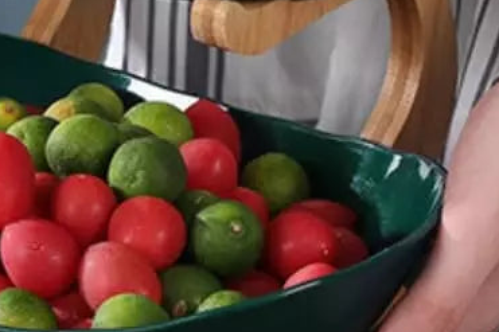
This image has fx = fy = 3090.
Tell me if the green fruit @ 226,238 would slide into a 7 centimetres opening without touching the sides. yes
